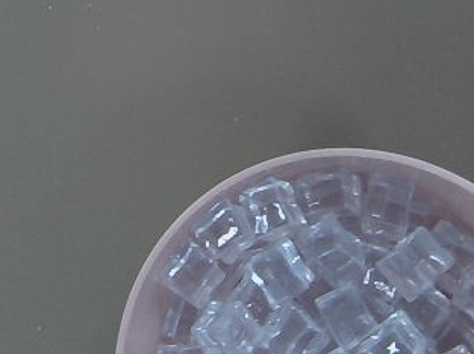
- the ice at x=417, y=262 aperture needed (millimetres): 28
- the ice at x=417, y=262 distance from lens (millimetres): 320
